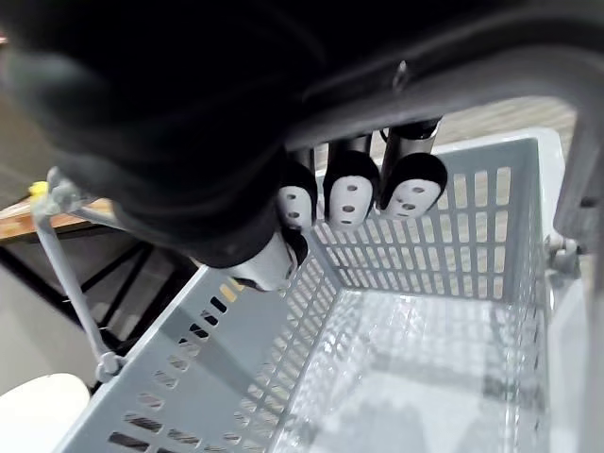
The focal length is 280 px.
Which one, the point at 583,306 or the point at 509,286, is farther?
the point at 509,286

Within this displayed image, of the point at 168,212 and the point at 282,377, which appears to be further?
the point at 282,377

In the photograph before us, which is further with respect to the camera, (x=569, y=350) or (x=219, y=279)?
(x=219, y=279)

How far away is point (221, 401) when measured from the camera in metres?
0.262

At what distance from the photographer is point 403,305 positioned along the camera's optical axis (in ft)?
1.163

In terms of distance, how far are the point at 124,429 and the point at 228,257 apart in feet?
0.666

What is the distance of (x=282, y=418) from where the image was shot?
325 millimetres

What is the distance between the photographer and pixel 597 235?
7.1 centimetres

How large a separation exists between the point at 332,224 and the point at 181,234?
5.9 cm

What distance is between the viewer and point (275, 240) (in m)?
0.090

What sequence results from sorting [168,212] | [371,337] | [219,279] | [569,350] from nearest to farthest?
1. [168,212]
2. [569,350]
3. [219,279]
4. [371,337]

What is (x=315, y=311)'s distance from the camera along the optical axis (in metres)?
0.370

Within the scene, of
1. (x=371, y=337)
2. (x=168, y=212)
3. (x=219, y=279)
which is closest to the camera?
(x=168, y=212)

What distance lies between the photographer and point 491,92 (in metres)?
0.049

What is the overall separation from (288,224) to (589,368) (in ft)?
0.349

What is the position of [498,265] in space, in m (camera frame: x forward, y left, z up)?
(0.273, -0.196, -0.027)

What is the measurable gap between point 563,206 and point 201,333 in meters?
0.248

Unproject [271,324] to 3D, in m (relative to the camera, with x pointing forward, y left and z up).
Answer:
(0.310, 0.025, -0.094)

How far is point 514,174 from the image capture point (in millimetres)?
209

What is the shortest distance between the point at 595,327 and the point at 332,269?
305 millimetres

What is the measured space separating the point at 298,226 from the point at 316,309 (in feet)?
0.940

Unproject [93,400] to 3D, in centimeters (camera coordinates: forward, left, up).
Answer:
(19.2, 13.6, -11.1)

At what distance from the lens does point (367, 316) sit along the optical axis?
36.7 cm
